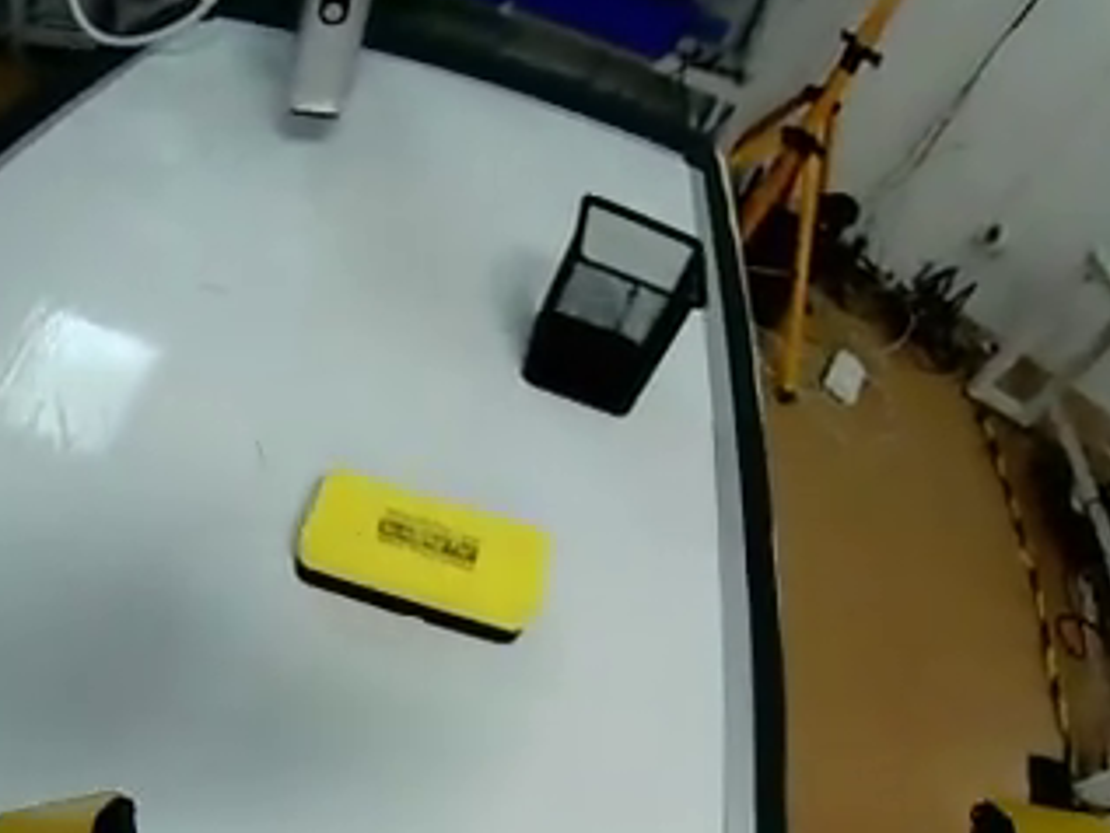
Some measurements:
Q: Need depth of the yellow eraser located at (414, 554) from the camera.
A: Estimated at 328mm.
